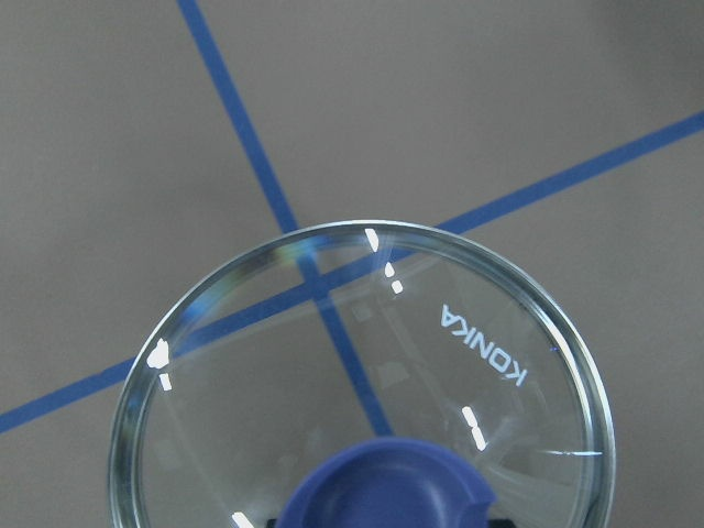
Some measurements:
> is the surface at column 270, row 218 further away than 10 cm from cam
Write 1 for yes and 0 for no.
1
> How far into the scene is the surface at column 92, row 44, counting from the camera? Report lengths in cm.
27.1 cm
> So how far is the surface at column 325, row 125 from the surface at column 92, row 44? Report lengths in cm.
13.1 cm
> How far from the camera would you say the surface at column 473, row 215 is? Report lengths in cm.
28.1 cm
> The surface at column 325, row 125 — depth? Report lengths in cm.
27.5 cm
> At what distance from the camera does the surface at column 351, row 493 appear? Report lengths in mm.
128 mm
